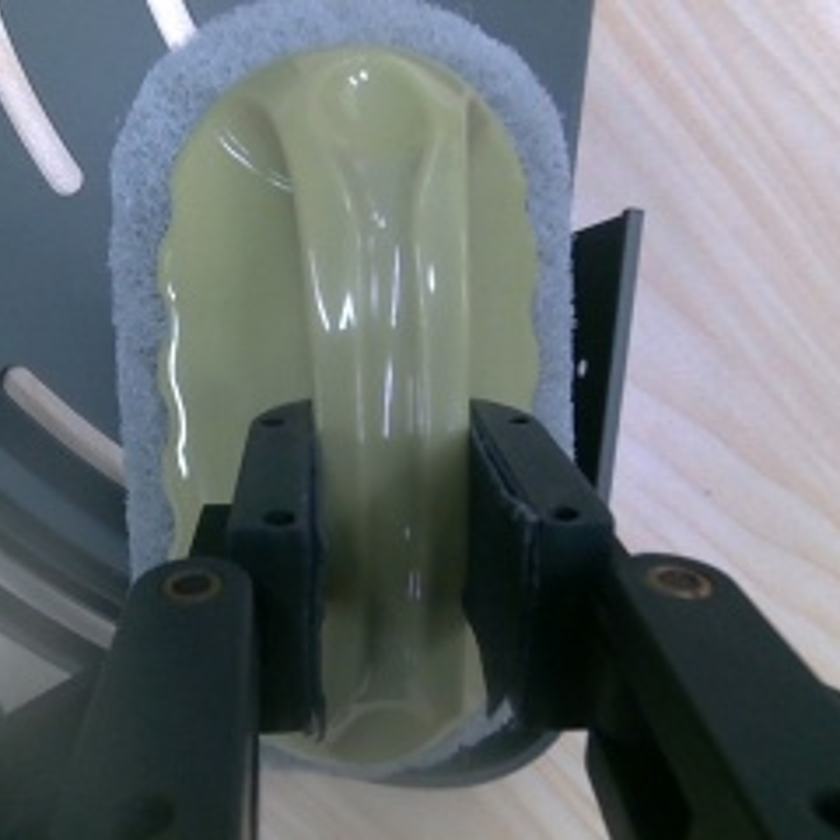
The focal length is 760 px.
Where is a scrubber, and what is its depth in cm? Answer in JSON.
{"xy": [341, 162], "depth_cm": 9.1}
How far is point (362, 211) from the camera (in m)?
0.091
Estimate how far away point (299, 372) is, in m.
0.106
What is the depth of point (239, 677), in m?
0.061
